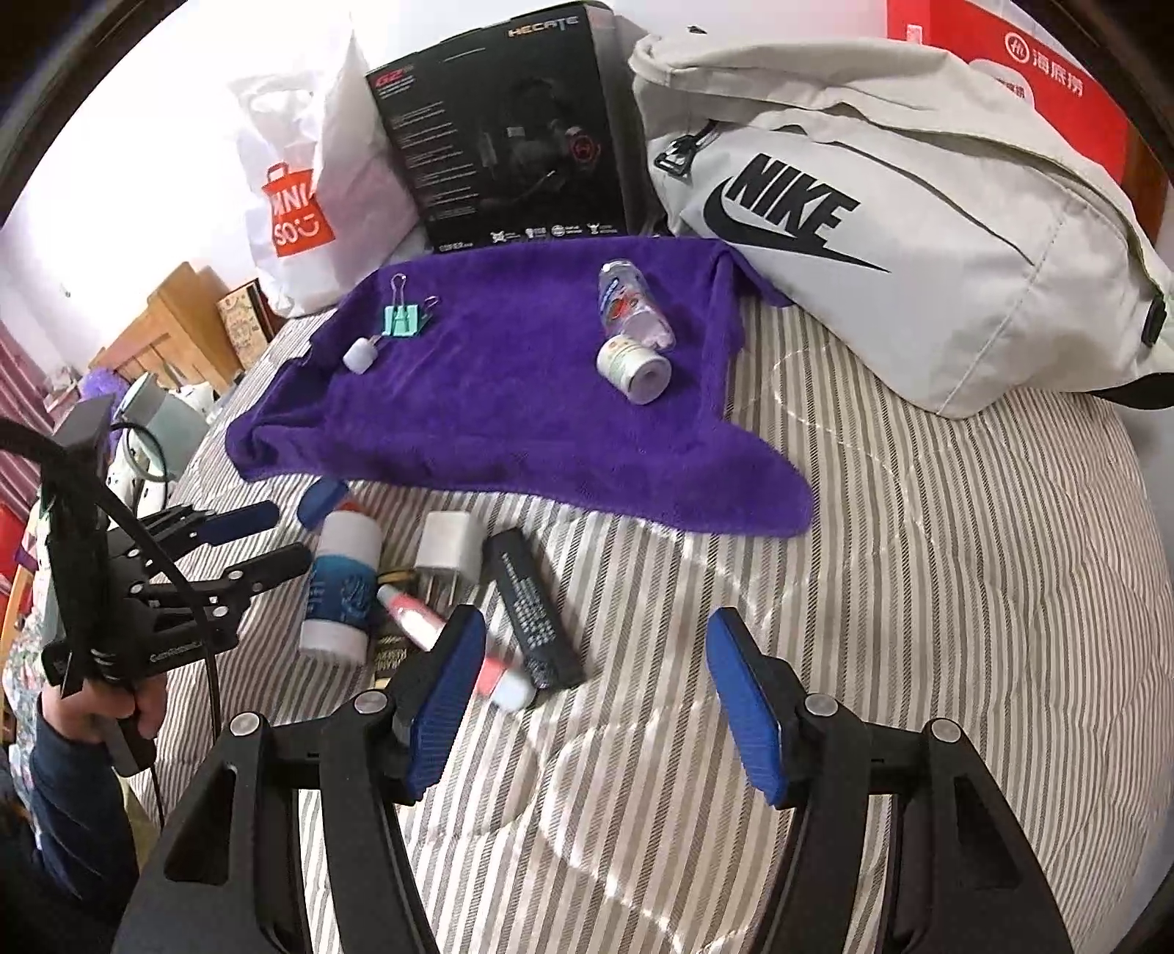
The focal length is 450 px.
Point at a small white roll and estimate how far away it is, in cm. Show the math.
Pixel: (634, 362)
Endpoints: (600, 350), (664, 390)
Size in pixels = √((664 − 600)² + (390 − 350)²) = 75 px
Actual size ≈ 4.1 cm
Distance from the camera = focal length × actual size ÷ size in pixels = 450 × 4.1 ÷ 75 = 24.6 cm
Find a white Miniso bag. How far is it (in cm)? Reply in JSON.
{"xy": [294, 213], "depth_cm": 29.0}
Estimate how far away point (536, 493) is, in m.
0.225
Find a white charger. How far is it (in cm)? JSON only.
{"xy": [448, 546], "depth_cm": 19.7}
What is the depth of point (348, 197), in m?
0.306
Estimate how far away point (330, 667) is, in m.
0.197
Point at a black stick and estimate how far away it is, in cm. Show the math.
Pixel: (532, 610)
Endpoints: (511, 620), (552, 602)
Size in pixels = √((552 − 511)² + (620 − 602)²) = 45 px
Actual size ≈ 2.0 cm
Distance from the camera = focal length × actual size ÷ size in pixels = 450 × 2.0 ÷ 45 = 20.0 cm
